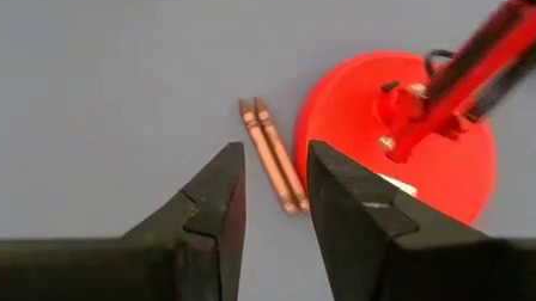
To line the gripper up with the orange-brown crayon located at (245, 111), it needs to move 6 mm to the left.
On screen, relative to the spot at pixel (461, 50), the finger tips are lower.
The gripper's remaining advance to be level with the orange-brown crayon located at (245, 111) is 178 mm.
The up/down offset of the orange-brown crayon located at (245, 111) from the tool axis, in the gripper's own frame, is 54 mm down.
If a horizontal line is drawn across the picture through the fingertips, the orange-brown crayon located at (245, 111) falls above it.
